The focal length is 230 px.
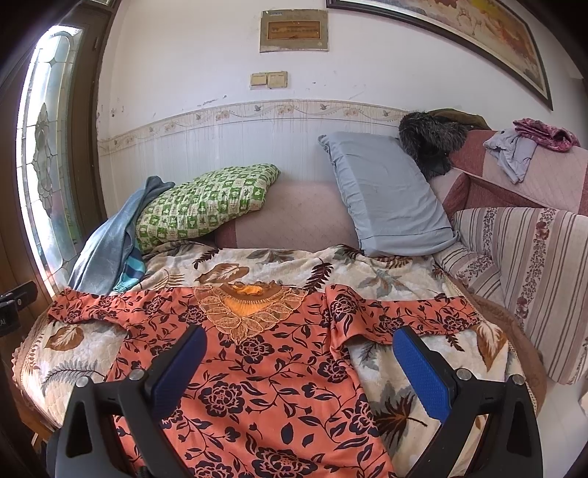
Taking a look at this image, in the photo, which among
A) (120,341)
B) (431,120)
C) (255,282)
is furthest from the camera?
(431,120)

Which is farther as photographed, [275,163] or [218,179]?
[275,163]

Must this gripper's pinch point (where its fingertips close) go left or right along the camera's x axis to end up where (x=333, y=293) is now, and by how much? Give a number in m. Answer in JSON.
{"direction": "right", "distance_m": 0.076}

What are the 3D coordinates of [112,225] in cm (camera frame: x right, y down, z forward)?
(-66.9, -12.2, 60.2)

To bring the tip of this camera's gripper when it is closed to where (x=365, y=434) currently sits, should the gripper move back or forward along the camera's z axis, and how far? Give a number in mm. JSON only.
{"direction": "forward", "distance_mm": 102}

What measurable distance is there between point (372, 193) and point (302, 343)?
525mm

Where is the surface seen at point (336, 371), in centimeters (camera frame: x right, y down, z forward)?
(6.7, 19.8, 35.8)

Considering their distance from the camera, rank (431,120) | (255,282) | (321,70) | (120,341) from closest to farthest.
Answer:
(120,341) → (255,282) → (431,120) → (321,70)

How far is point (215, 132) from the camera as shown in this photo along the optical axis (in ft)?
2.99

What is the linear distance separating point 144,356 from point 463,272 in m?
0.87

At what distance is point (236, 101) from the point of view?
2.766 ft

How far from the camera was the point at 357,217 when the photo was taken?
27.72 inches

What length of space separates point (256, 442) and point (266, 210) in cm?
70.1

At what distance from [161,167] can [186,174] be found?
0.17m

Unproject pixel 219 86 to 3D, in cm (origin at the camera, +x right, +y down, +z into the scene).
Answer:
(-37.6, -82.7, 80.3)

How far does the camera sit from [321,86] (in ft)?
2.67

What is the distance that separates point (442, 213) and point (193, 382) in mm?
889

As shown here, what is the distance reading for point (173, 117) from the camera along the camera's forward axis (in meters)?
0.86

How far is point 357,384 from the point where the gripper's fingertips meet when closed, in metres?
0.24

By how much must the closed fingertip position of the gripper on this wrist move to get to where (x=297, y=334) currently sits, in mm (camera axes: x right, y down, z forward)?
(-2, 119, 317)

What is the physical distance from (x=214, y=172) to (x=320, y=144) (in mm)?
482

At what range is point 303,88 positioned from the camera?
2.688ft

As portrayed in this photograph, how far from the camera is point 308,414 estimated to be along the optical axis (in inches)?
10.98

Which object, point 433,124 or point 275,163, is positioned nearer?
point 433,124

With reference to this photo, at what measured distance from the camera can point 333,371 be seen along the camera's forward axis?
361mm

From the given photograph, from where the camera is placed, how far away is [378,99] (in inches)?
32.41

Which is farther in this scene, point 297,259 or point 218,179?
point 218,179
